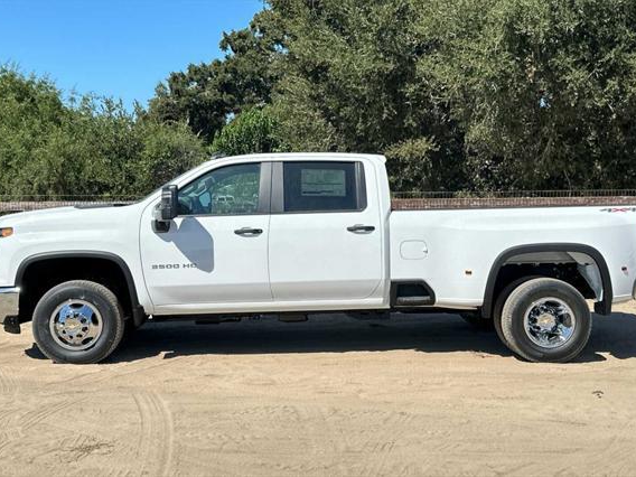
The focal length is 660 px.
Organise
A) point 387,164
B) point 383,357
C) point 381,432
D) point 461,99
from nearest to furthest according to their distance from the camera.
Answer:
point 381,432 < point 383,357 < point 461,99 < point 387,164

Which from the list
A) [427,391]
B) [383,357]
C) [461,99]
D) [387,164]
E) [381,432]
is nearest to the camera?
[381,432]

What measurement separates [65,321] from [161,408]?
5.64 feet

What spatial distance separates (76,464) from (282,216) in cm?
294

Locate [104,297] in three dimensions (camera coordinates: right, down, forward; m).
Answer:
(-2.02, 0.56, 6.31)

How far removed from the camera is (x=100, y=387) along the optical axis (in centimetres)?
571

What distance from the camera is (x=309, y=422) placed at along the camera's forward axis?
488 centimetres

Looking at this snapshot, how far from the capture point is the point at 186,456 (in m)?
4.30

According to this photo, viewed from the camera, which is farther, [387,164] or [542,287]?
[387,164]

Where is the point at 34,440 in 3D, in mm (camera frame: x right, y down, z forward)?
(-1951, 1389, 4575)

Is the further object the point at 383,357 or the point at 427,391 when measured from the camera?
the point at 383,357

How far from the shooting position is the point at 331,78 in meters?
13.8

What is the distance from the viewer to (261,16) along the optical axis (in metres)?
35.5

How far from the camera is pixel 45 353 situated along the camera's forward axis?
20.9 feet

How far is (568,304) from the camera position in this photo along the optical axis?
6.29 meters

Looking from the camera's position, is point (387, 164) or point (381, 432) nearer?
point (381, 432)

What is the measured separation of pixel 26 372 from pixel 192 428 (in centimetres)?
236

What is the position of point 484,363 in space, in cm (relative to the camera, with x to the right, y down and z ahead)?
(162, 121, 643)

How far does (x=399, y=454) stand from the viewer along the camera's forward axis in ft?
14.1

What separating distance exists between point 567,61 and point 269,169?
6.19 metres

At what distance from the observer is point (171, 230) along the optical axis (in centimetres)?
623

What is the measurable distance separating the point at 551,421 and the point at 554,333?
162 centimetres

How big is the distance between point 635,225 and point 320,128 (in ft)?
30.4
